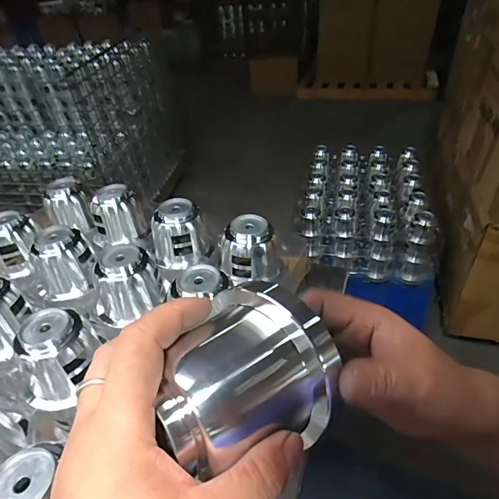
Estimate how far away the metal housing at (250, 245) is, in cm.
47.2
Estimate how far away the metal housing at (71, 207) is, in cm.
59.7
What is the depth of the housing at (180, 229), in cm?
51.4
